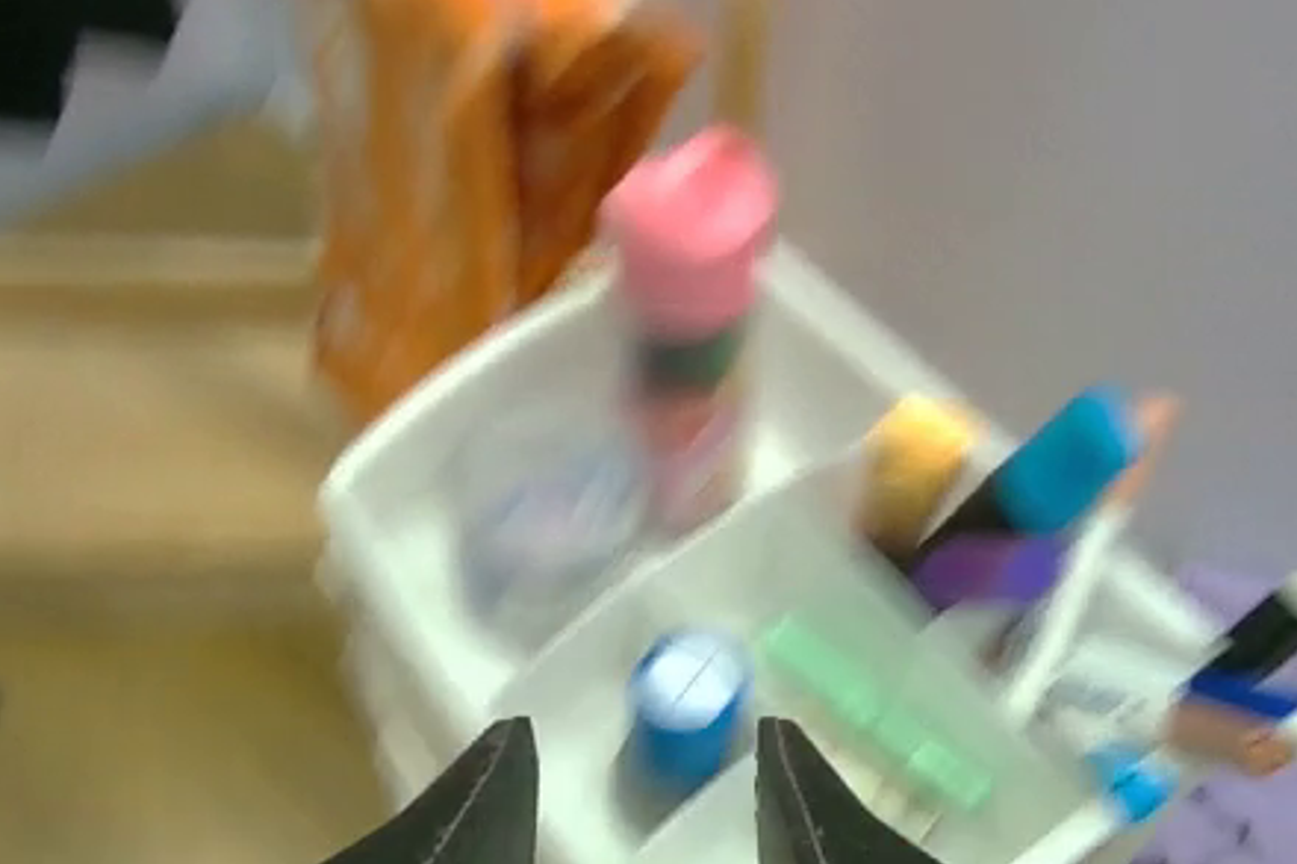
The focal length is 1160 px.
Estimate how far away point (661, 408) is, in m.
0.338
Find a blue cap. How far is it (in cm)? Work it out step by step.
Location: (1059, 470)
Opposite edges: (1011, 521), (1127, 405)
Size in the image = √((1127 − 1011)² + (521 − 405)²) = 164 px
Actual size ≈ 4.6 cm
Distance = focal length × actual size ÷ size in the image = 1160 × 4.6 ÷ 164 = 32.5 cm
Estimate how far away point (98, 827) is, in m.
0.530
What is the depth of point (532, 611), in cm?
33.7
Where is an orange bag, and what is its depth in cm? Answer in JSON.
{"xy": [496, 69], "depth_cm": 35.6}
